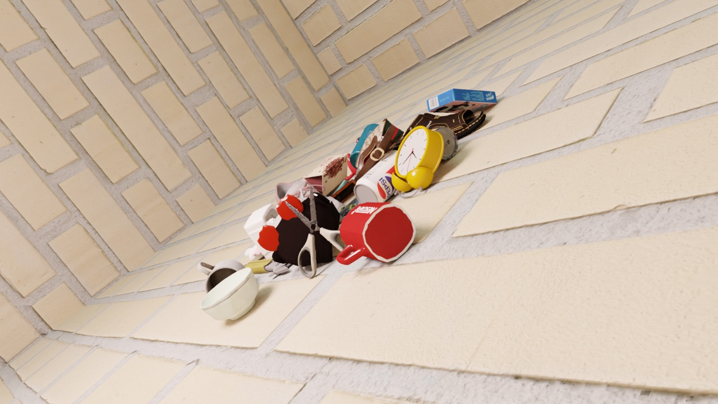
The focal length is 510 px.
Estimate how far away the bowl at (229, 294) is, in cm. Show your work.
Edges: (205, 312), (254, 274)
Actual size across the view: about 11.8 cm
Apparent size = sqrt((254 - 205)^2 + (312 - 274)^2) = 62 px
Depth = focal length * actual size / apparent size = 510 * 11.8 / 62 = 97.1 cm
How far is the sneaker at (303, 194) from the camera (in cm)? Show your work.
Edges: (275, 195), (344, 205)
Actual size across the view: about 16.1 cm
Apparent size = sqrt((344 - 275)^2 + (205 - 195)^2) = 70 px
Depth = focal length * actual size / apparent size = 510 * 16.1 / 70 = 117.3 cm
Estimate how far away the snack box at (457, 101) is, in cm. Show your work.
Edges: (426, 102), (496, 97)
Actual size across the view: about 16.8 cm
Apparent size = sqrt((496 - 426)^2 + (102 - 97)^2) = 70 px
Depth = focal length * actual size / apparent size = 510 * 16.8 / 70 = 122.4 cm
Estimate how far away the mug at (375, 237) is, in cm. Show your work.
Edges: (339, 233), (415, 233)
Actual size across the view: about 11.9 cm
Apparent size = 415 - 339 = 76 px
Depth = focal length * actual size / apparent size = 510 * 11.9 / 76 = 79.9 cm
